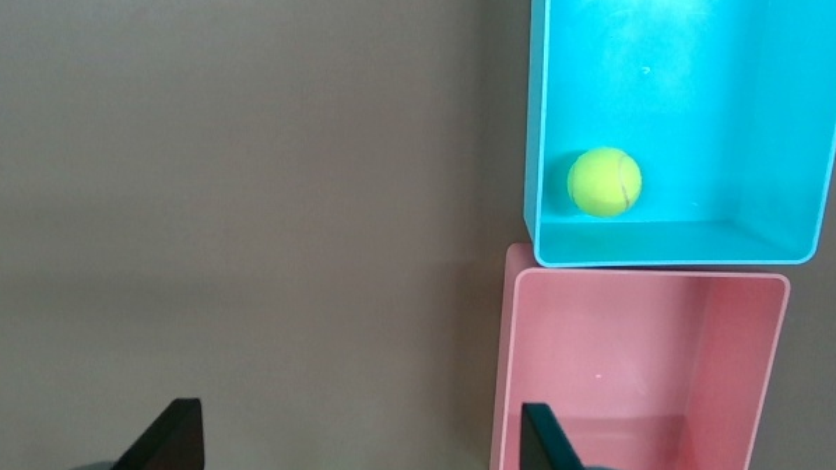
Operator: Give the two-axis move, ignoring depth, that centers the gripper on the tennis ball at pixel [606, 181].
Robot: 0.190 m to the right; 0.056 m up
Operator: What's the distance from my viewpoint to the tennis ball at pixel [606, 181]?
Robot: 0.466 m
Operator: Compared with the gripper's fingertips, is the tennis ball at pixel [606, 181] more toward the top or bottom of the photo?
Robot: top
